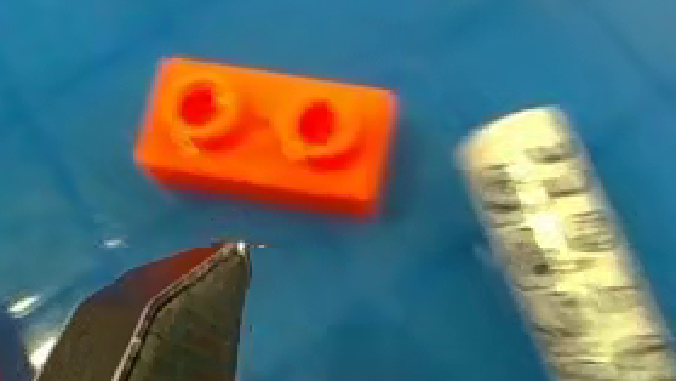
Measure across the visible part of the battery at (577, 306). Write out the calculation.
Real size ≈ 1.6 cm
Endpoints: (529, 329), (641, 278)
Size in pixels = √((641 - 529)² + (329 - 278)²) = 123 px
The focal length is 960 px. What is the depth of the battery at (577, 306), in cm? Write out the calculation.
Depth = focal length · real size / size in pixels = 960 · 1.6 / 123 = 12.5 cm
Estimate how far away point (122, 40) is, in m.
0.149
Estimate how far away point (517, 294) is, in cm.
13.1
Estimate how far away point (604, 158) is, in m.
0.140
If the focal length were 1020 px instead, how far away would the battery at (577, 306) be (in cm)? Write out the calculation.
Depth = focal length · real size / size in pixels = 1020 · 1.6 / 123 = 13.3 cm
